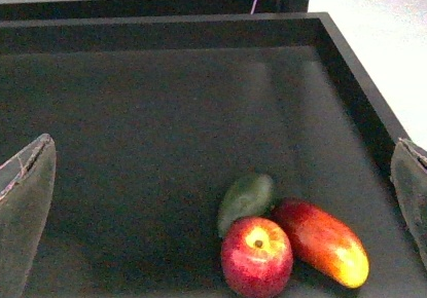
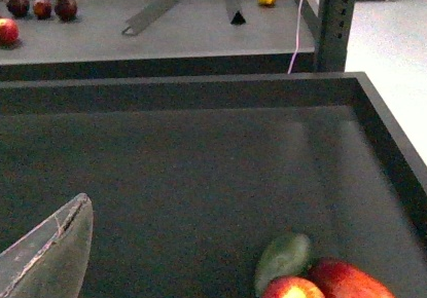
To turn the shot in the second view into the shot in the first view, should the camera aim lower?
yes
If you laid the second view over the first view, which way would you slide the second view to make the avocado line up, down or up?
up
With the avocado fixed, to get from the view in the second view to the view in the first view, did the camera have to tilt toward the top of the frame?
no
